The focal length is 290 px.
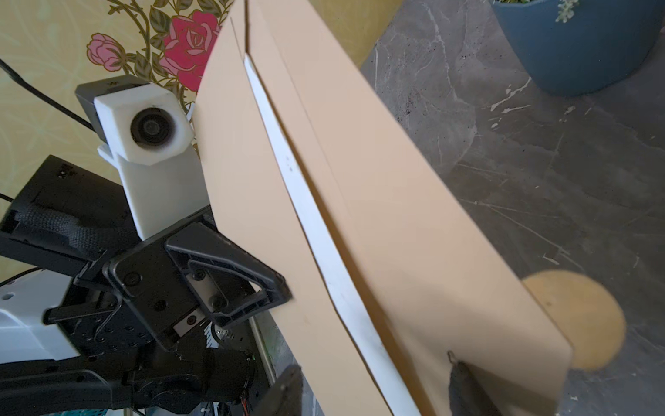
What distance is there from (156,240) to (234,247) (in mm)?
44

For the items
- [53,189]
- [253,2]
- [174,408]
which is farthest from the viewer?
[174,408]

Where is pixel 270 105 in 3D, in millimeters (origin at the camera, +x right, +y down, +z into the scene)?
(-23, -37, 119)

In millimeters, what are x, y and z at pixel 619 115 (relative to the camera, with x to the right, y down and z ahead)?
(262, -79, 238)

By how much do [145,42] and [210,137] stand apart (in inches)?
18.06

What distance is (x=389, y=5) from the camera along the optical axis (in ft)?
2.11

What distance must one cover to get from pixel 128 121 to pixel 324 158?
0.343 feet

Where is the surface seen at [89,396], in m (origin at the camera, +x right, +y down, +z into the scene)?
(-0.240, 0.176, 0.326)

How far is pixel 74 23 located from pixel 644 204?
69.9 cm

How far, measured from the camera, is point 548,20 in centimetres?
20.8

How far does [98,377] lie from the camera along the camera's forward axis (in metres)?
0.33

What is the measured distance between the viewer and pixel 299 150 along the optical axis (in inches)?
4.48

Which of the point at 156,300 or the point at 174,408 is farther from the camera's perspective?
the point at 174,408

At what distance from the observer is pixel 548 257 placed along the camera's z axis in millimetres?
235

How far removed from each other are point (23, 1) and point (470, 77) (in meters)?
0.59

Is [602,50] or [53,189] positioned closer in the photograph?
[53,189]

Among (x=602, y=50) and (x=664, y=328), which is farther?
(x=602, y=50)

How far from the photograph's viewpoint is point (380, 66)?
552 mm

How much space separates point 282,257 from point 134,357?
12.17 inches

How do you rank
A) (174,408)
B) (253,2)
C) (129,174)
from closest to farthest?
(253,2), (129,174), (174,408)

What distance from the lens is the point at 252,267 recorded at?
155mm

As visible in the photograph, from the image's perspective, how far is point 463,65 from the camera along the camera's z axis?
40.2 cm

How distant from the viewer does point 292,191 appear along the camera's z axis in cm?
12.3
